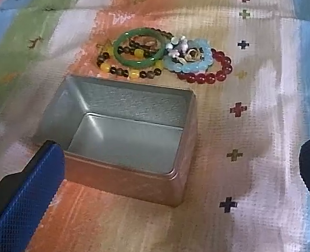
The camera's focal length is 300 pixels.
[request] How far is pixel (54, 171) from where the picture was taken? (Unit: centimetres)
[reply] About 10.9 cm from the camera.
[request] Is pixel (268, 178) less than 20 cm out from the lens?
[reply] Nope
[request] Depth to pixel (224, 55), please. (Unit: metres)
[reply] The camera is 0.372 m from pixel (224, 55).
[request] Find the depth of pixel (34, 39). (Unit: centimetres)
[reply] Estimated at 44.6 cm.
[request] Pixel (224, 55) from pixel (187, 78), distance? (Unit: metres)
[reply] That's roughly 0.060 m.
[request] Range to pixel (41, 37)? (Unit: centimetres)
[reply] Pixel (41, 37) sits about 44.5 cm away.
